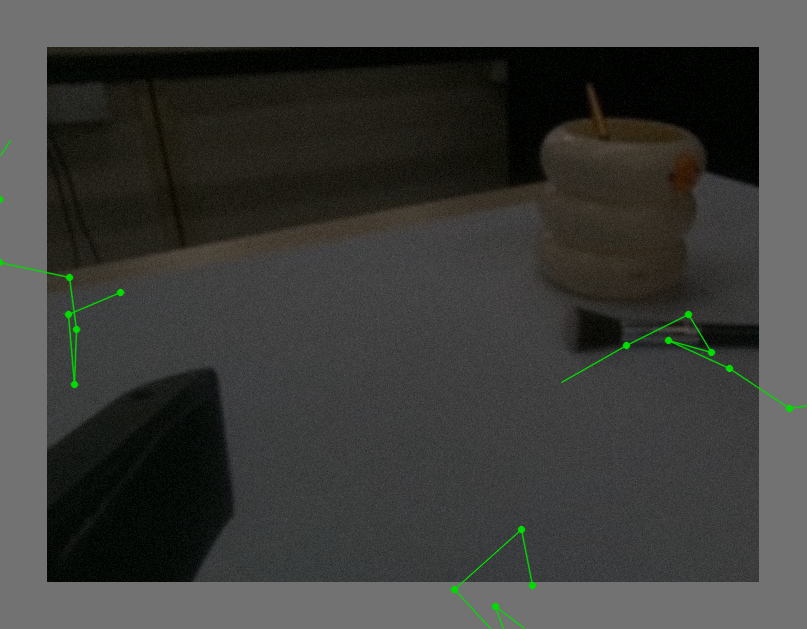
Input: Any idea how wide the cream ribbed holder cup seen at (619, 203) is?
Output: about 9.6 centimetres
